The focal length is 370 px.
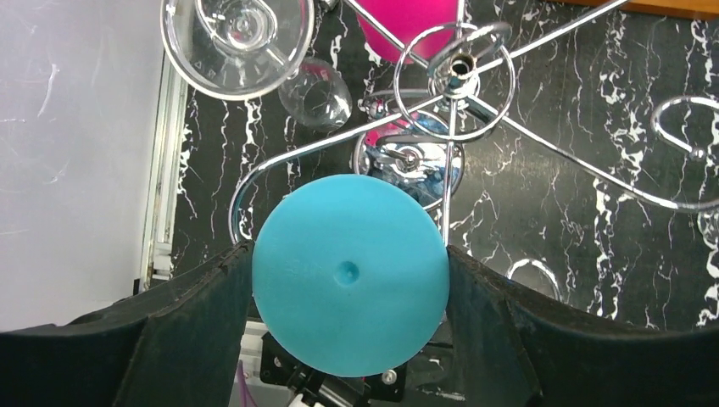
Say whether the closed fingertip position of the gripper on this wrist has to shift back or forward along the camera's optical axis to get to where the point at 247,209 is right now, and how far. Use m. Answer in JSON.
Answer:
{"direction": "forward", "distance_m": 0.362}

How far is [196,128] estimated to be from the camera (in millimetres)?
516

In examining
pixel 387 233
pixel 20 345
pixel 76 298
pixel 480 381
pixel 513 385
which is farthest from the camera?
pixel 76 298

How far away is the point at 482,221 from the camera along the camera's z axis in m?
0.486

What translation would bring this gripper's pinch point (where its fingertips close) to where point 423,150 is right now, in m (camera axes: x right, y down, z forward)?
(0.093, -0.090, 0.321)

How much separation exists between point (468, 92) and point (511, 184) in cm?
35.4

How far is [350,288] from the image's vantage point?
13.2 cm

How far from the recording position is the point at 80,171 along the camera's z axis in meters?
0.438

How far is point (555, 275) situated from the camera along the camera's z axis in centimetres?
47.9

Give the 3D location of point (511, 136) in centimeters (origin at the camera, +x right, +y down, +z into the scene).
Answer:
(21.0, -9.4, 48.2)

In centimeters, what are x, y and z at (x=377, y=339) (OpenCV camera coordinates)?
(0.9, 4.7, 13.1)

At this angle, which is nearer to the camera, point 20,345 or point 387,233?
point 20,345

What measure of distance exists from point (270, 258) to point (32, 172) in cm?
38.9

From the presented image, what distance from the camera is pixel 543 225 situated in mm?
480

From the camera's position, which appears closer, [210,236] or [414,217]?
[414,217]

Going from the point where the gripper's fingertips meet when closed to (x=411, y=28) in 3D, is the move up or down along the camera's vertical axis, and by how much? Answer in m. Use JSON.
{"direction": "up", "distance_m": 0.143}

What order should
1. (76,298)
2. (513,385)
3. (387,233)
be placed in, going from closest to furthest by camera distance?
(513,385), (387,233), (76,298)

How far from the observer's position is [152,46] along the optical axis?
0.538 meters

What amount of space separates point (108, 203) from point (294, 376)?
340 millimetres

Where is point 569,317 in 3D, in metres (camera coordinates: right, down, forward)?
(0.045, 0.023, 0.075)

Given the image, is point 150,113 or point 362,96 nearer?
point 362,96

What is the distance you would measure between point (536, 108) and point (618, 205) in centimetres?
16.5

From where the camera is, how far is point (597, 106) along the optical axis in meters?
0.473

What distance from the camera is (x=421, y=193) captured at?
47.5 centimetres

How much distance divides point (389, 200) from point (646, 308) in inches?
20.39

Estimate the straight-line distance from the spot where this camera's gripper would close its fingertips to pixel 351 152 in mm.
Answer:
361

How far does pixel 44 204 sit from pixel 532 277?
0.586 metres
